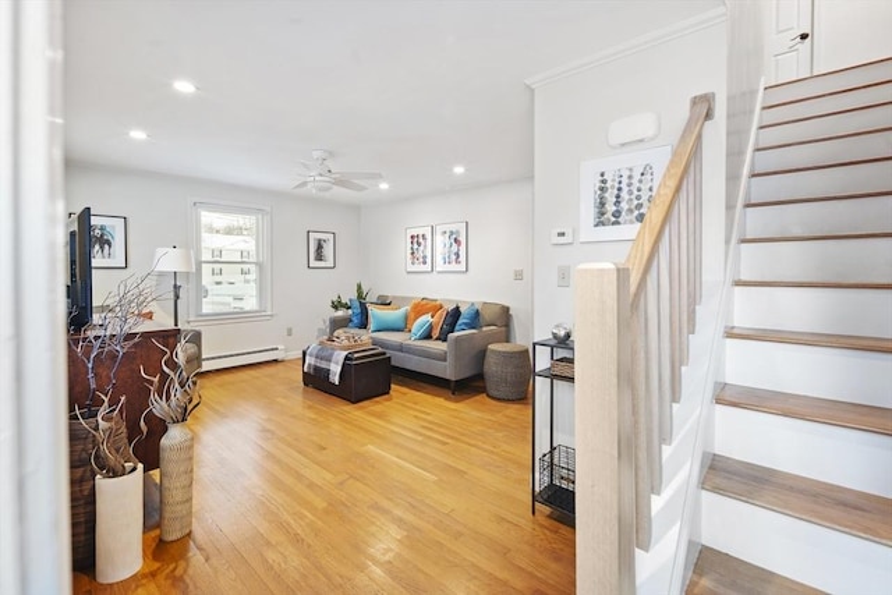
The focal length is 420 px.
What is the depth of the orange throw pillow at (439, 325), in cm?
482.4
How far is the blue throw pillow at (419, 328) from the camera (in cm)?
480.9
